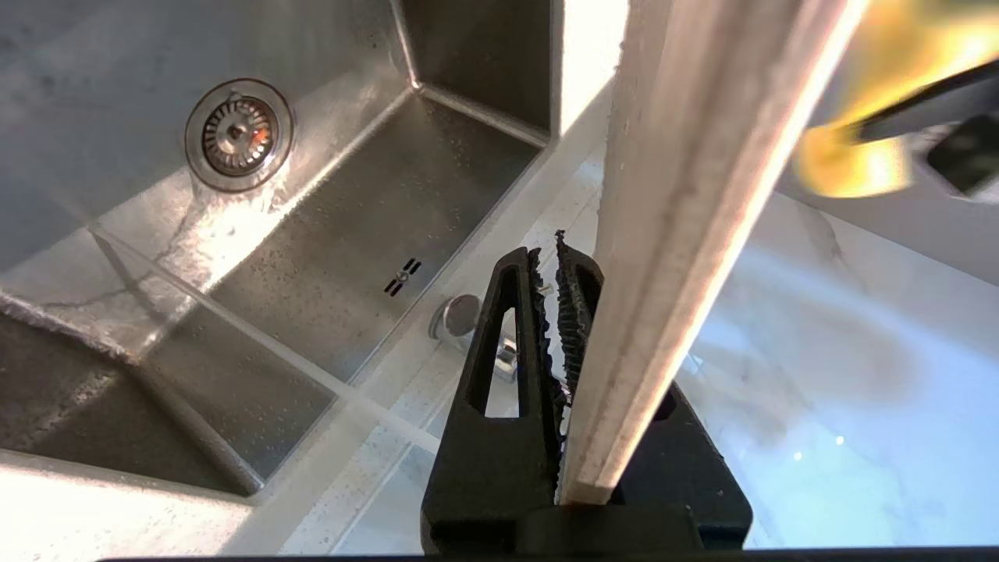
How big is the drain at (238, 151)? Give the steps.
True size ~ 11.2 cm
Edge pixels: (238, 80), (238, 191)
Size in the image = 191 - 80 = 111 px
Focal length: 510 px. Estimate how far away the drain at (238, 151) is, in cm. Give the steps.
Depth = focal length * true size / size in the image = 510 * 11.2 / 111 = 51.5 cm
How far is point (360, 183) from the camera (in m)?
0.61
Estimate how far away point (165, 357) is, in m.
0.52
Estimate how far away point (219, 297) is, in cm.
54.6
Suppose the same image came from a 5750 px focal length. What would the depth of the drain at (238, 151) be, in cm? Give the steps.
Depth = focal length * true size / size in the image = 5750 * 11.2 / 111 = 580.2 cm
